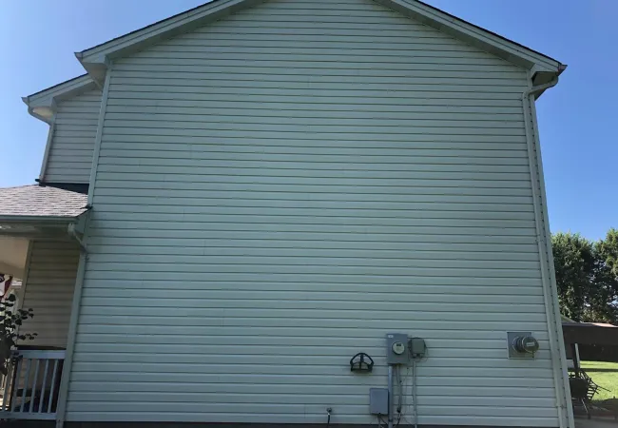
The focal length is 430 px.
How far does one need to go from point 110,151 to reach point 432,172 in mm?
4374

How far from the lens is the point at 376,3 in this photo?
21.3ft

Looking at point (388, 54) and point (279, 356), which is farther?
point (388, 54)

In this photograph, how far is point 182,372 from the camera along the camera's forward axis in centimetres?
514

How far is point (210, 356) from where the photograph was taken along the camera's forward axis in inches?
205

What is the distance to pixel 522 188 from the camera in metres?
5.77

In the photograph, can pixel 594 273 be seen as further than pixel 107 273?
Yes

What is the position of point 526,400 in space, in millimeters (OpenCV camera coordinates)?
(2589, 2226, 5102)

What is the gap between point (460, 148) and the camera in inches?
233

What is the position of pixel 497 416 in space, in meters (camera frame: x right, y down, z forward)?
(2.23, 2.39, 5.06)

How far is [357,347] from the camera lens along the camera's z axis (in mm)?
5250

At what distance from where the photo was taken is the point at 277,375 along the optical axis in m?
5.14

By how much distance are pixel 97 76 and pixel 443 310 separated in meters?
5.94

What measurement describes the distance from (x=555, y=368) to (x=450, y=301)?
144 centimetres

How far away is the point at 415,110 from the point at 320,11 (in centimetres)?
210

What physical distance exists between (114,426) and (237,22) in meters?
5.65

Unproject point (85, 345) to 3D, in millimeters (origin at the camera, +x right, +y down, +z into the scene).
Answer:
(-2707, 1592, 5176)

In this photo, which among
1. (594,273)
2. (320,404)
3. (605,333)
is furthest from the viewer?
(594,273)

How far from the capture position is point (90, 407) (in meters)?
5.00

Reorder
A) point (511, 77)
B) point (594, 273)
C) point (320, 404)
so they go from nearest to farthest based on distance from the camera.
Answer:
point (320, 404) → point (511, 77) → point (594, 273)

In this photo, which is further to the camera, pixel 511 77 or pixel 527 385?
pixel 511 77

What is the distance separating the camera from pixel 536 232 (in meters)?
5.61

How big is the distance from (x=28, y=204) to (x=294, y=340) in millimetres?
3860
